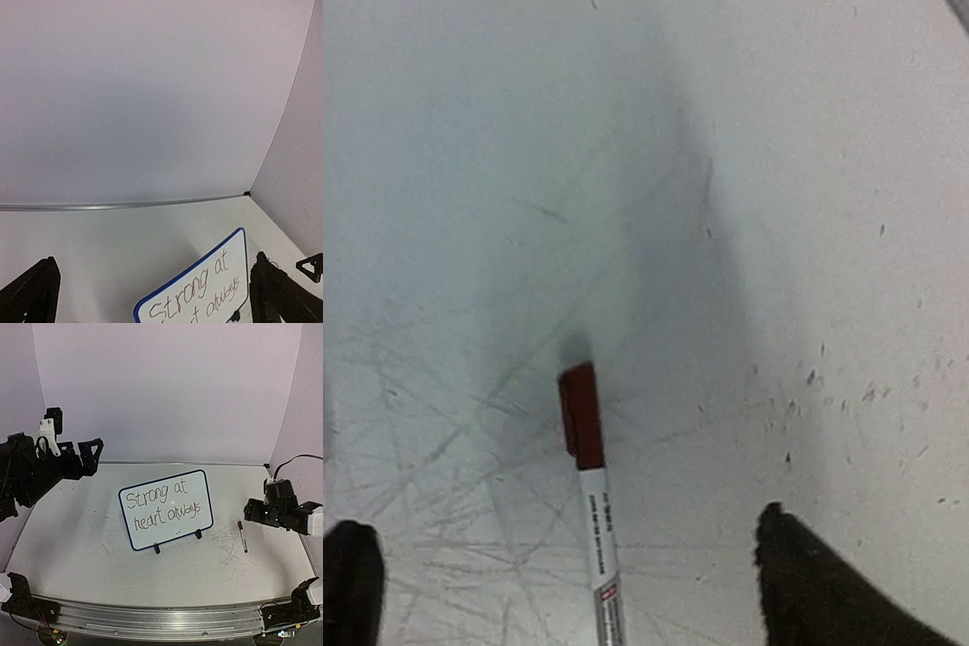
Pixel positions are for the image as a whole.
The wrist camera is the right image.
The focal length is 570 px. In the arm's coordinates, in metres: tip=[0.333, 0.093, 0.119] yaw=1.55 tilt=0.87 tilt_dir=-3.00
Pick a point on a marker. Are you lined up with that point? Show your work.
Marker: pixel (589, 506)
Spot straight below the gripper: (629, 521)
Offset right in the image ≈ -0.016 m
Offset up in the image ≈ 0.007 m
Image right, in the arm's axes = (cos(yaw), sin(yaw)) = (cos(1.55), sin(1.55)) = (0.021, 1.000)
Image up, in the arm's axes = (-sin(yaw), cos(yaw)) = (-1.000, 0.021)
Move = offset right × image right + offset up × image up = -0.016 × (0.021, 1.000) + 0.007 × (-1.000, 0.021) = (-0.007, -0.016) m
Goal = tip + move = (0.333, 0.093) + (-0.007, -0.016) = (0.326, 0.077) m
Length of the move = √((-0.007)² + (-0.016)²) = 0.017 m
Lined up (within 0.02 m)? 0.017 < 0.02, so yes
